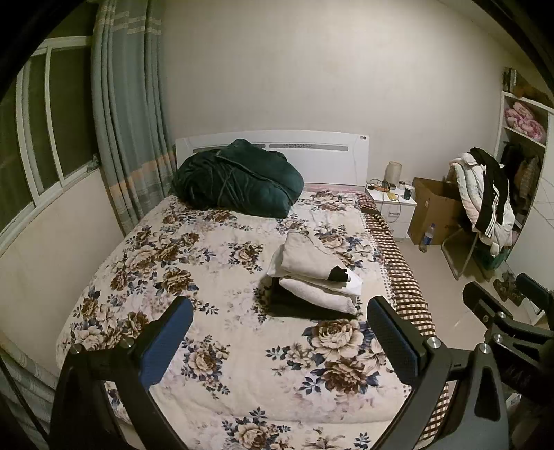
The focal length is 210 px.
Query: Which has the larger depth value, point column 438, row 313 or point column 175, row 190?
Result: point column 175, row 190
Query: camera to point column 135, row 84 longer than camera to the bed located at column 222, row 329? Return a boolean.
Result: true
